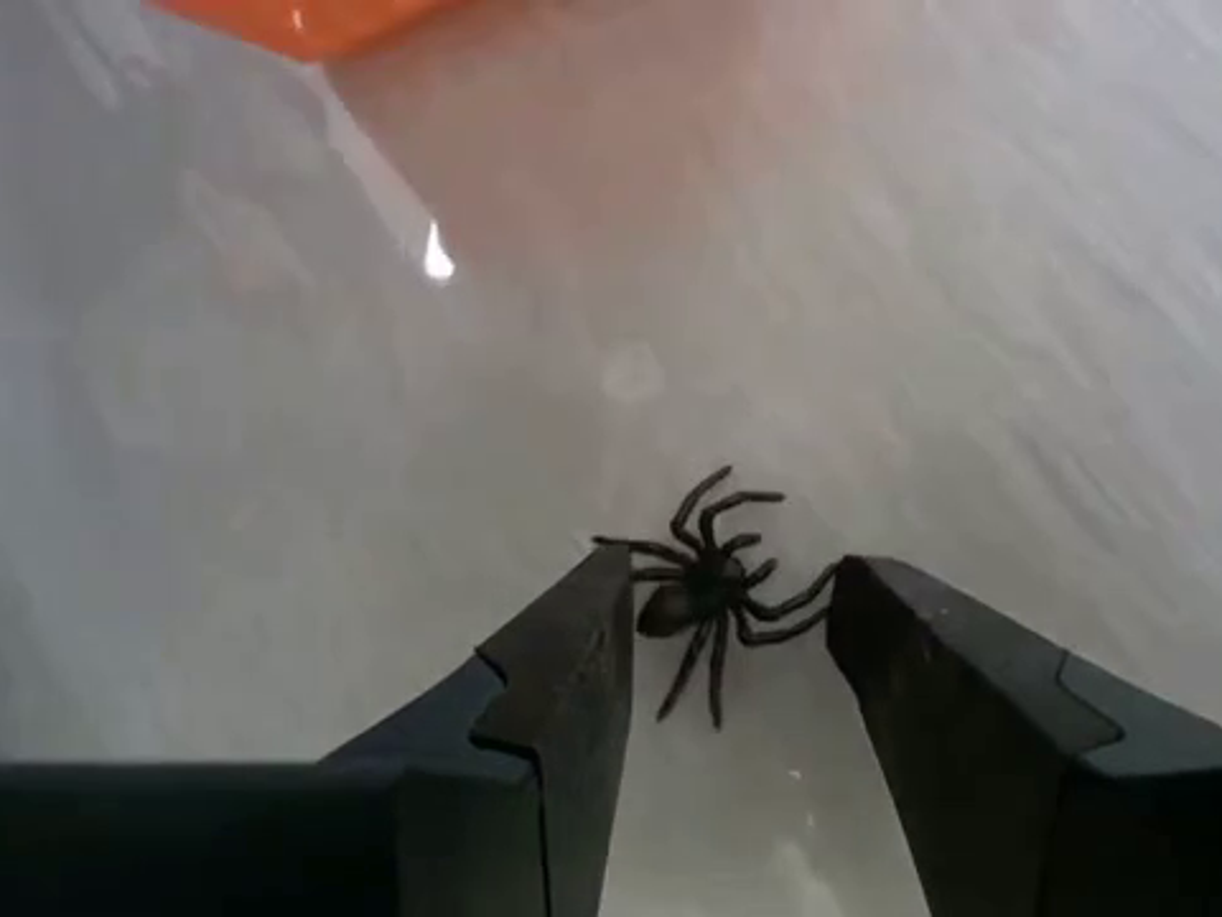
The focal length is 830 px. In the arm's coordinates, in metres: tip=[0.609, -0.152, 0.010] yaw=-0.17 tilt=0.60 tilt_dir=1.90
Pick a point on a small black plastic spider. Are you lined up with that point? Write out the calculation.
Small black plastic spider: at (714, 592)
Going straight down, the gripper lands at: (762, 598)
Offset right in the picture ~ -0.004 m
Offset up in the picture ~ 0.001 m
Picture right, in the arm's axes = (cos(yaw), sin(yaw)) = (cos(-0.17), sin(-0.17)) = (0.986, -0.169)
Picture up, in the arm's axes = (-sin(yaw), cos(yaw)) = (0.169, 0.986)
Move = offset right * picture right + offset up * picture up = -0.004 * (0.986, -0.169) + 0.001 * (0.169, 0.986) = (-0.004, 0.002) m
Goal = tip + move = (0.609, -0.152) + (-0.004, 0.002) = (0.605, -0.150) m
Distance to move = sqrt((-0.004)**2 + 0.002**2) = 0.004 m
Lined up (within 0.02 m)? 0.004 < 0.02, so yes
